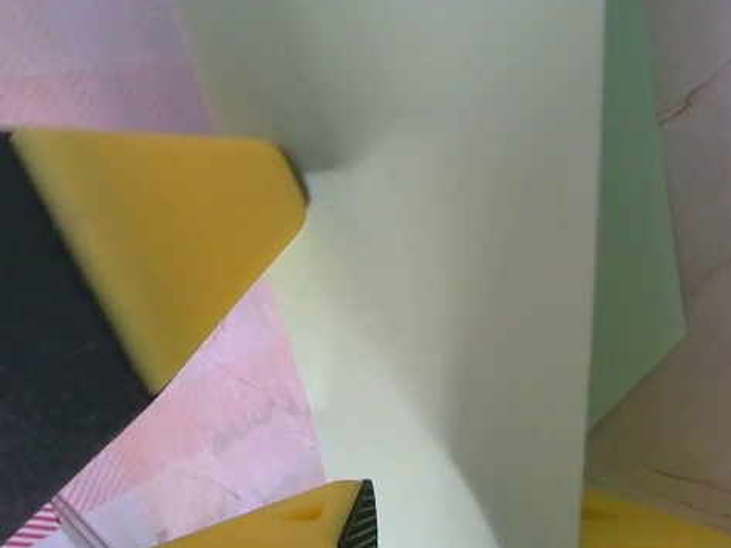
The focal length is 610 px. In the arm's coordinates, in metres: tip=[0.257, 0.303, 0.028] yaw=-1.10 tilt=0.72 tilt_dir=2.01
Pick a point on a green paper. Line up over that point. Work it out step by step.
Green paper: pixel (639, 321)
Spot straight below the gripper: (513, 452)
Gap right in the image ≈ 0.019 m
Gap up in the image ≈ 0.032 m
Image right, in the arm's axes = (cos(yaw), sin(yaw)) = (cos(-1.10), sin(-1.10)) = (0.454, -0.891)
Image up, in the arm's axes = (-sin(yaw), cos(yaw)) = (0.891, 0.454)
Move = gap right · image right + gap up · image up = 0.019 · (0.454, -0.891) + 0.032 · (0.891, 0.454) = (0.037, -0.002) m
Target = tip + move = (0.257, 0.303) + (0.037, -0.002) = (0.294, 0.301) m
Distance to move = √(0.037² + (-0.002)²) = 0.037 m
Lined up already (within 0.02 m)? 0.037 ≥ 0.02, so no
